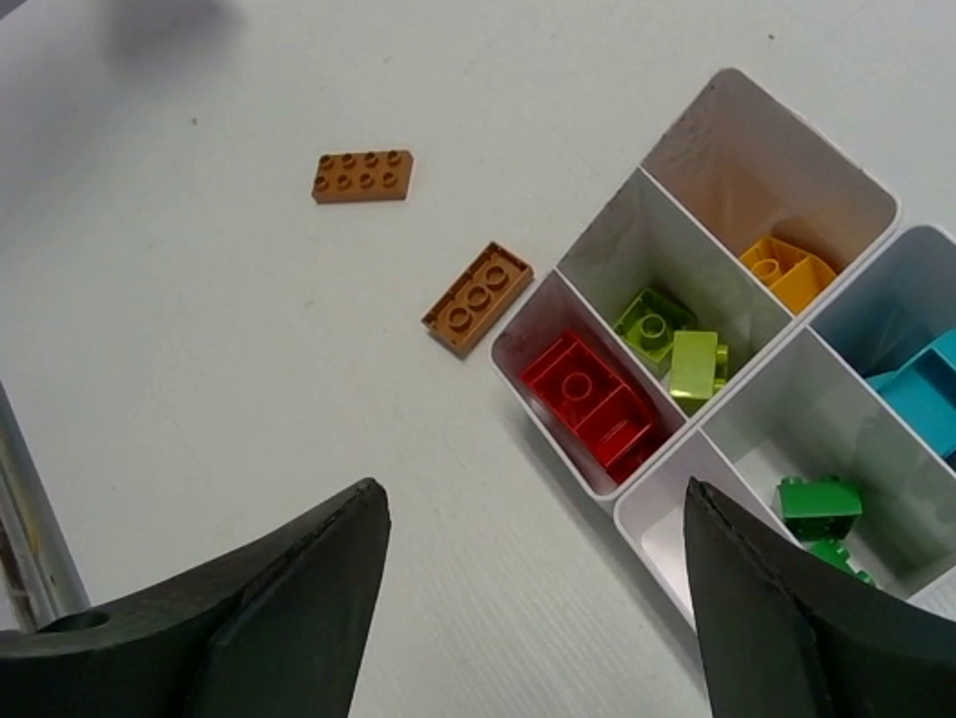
The small green lego at pixel <822, 509> remains still. In the picture, must the white six-compartment container tray at pixel <740, 172> travel down or up to get to it? Format: JSON Answer: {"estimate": "down"}
For the gripper to line itself up with the white six-compartment container tray at pixel <740, 172>, does it need to move left or right? Format: JSON Answer: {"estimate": "right"}
To be horizontally centred in the wrist-camera photo, does the small green lego at pixel <822, 509> need to move right or left? Format: JSON Answer: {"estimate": "left"}
